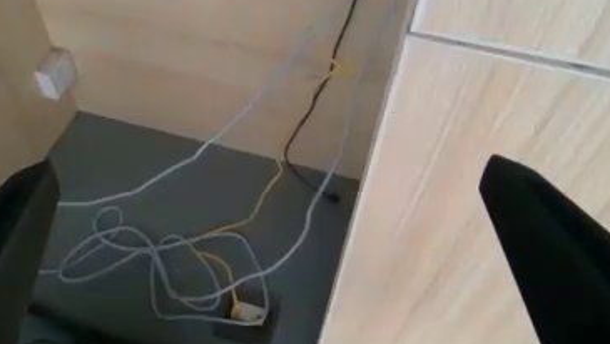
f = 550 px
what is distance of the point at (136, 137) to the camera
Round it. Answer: Roughly 130 centimeters from the viewpoint.
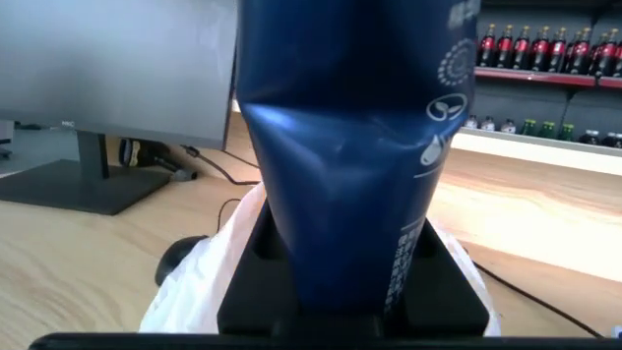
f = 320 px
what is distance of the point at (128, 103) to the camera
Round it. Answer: Roughly 51 centimeters from the viewpoint.
